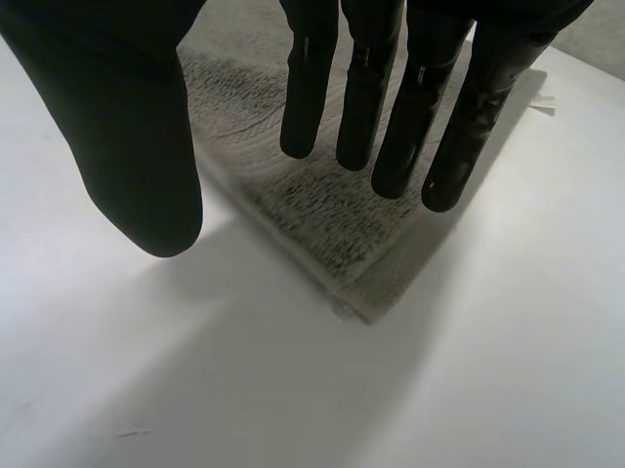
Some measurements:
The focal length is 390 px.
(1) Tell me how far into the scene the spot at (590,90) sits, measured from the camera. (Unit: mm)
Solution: 448 mm.
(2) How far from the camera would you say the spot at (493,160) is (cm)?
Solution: 24.8 cm.
